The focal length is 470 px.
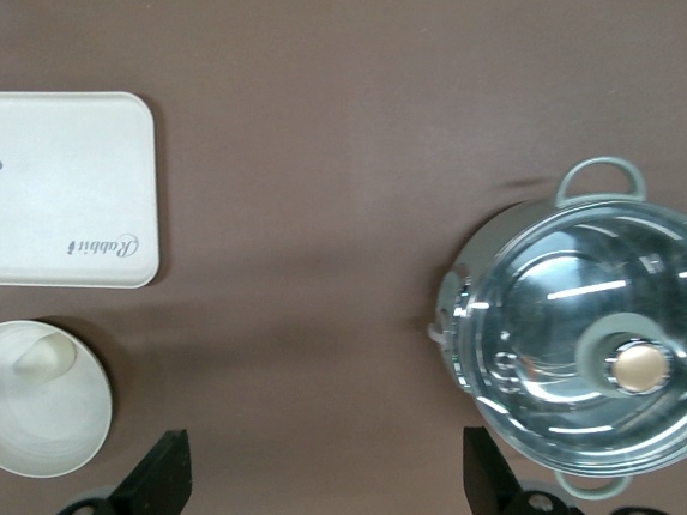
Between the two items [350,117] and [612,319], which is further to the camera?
[350,117]

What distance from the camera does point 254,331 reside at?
0.551 m

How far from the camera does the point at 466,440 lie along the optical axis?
137mm

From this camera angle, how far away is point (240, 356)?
0.556 m

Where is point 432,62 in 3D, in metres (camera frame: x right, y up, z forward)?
(0.095, 0.208, 0.495)

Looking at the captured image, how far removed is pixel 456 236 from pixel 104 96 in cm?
42.4

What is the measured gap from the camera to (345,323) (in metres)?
0.539

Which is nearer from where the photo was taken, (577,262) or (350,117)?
(577,262)

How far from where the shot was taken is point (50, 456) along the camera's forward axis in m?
0.582

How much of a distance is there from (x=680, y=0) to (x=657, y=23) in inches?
1.13

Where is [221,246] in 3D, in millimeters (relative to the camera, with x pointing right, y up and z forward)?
(-141, 13, 542)

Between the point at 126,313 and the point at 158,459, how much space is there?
1.586ft

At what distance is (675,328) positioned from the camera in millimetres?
423

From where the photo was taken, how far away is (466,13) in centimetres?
48.6

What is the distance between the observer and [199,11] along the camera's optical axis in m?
0.512

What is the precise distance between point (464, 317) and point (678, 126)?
0.321m

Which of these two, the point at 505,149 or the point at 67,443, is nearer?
the point at 505,149

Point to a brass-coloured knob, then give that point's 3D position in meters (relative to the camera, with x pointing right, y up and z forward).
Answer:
(640,363), at (0.218, -0.078, 0.329)
